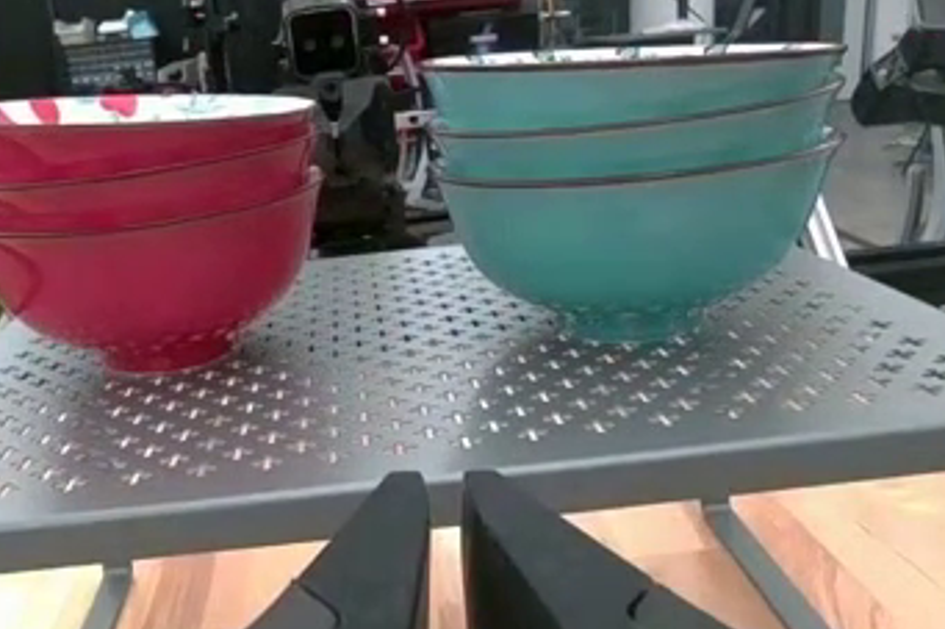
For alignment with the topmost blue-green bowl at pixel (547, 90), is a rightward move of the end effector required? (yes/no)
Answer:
yes
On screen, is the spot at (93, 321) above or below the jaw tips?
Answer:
above
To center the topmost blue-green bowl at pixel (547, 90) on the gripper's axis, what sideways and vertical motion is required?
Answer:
right: 3.4 centimetres and up: 4.3 centimetres
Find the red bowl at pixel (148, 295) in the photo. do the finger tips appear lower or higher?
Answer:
lower
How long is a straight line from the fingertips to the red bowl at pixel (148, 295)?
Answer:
~16.5 centimetres
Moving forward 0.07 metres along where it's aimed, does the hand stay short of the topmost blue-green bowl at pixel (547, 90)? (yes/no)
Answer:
yes
